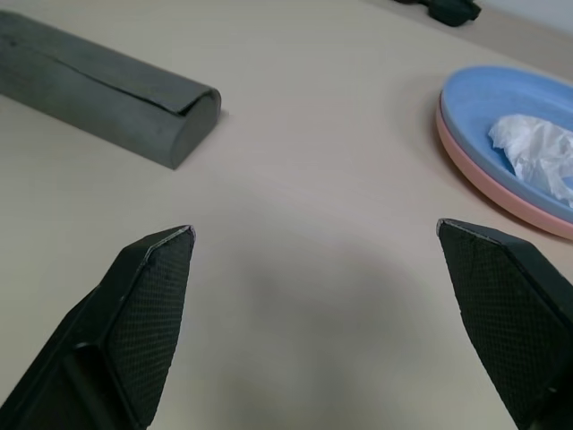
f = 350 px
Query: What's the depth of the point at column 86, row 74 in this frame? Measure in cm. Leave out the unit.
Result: 22.5
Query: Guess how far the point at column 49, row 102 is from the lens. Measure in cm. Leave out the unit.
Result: 22.8
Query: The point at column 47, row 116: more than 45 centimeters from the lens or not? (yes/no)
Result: No
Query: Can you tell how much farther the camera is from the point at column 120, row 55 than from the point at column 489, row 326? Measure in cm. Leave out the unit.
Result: 17.5
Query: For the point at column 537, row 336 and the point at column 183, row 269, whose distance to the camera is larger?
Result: point at column 183, row 269
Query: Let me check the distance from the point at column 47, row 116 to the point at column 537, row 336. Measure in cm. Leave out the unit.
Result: 29.4
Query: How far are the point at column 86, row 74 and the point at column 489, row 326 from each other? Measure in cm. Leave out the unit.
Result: 25.3
